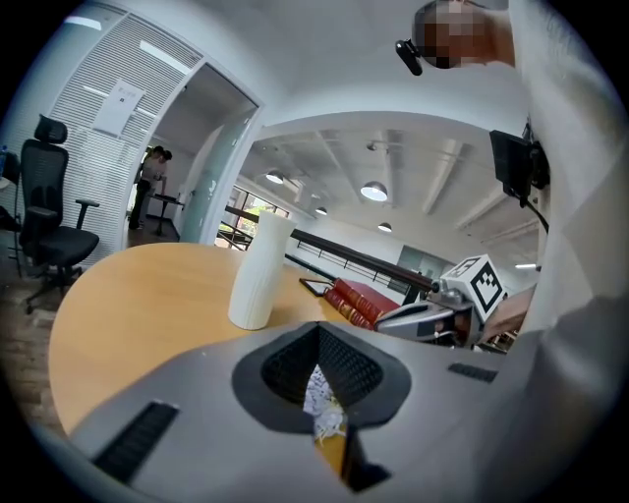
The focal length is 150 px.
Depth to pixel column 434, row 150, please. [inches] 84.5 inches.
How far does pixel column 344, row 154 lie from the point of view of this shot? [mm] 3479 millimeters.
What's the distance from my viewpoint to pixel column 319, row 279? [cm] 81.3 centimeters.
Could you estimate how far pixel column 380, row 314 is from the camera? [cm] 36.1 centimeters.
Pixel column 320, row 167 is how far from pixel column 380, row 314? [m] 4.977 meters.
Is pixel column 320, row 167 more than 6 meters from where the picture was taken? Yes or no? No.
